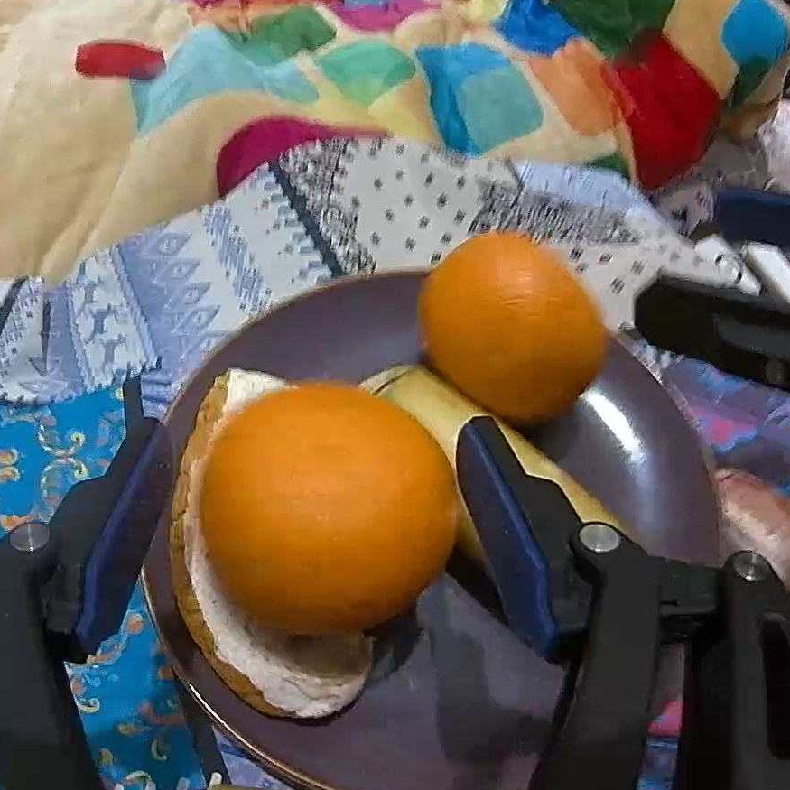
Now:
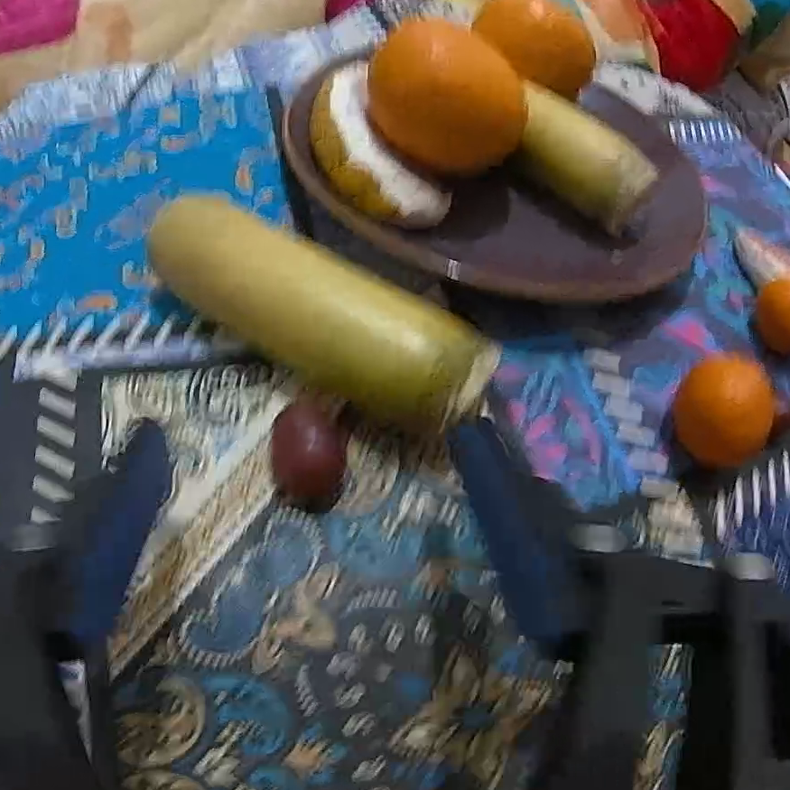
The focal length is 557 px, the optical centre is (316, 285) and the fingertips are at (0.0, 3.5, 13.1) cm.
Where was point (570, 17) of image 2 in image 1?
[553, 284]
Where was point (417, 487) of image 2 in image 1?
out of view
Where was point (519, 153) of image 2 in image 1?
[459, 549]
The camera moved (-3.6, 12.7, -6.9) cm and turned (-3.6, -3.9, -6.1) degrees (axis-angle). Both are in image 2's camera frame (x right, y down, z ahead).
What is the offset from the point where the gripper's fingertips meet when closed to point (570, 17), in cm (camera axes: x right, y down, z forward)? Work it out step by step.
Match in image 1: (553, 284)
Lens distortion: too large to triangulate
Depth ~ 22.7 cm
Right of the camera ~ 12.3 cm
Down from the camera ~ -13.0 cm
Offset = (right, down, depth) - fingertips = (12.3, -13.0, 22.7) - (0.0, 3.5, 13.1) = (12.3, -16.5, 9.6) cm
Would closing now pinch that exact spot? no
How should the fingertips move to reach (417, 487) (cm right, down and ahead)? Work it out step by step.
Match in image 1: out of view, so can't triangulate
Depth ~ 14.6 cm
Right of the camera ~ 2.8 cm
Down from the camera ~ 5.6 cm
Offset = (right, down, depth) - fingertips = (2.8, 5.6, 14.6) - (0.0, 3.5, 13.1) = (2.8, 2.1, 1.5) cm
Would closing now pinch that exact spot? no
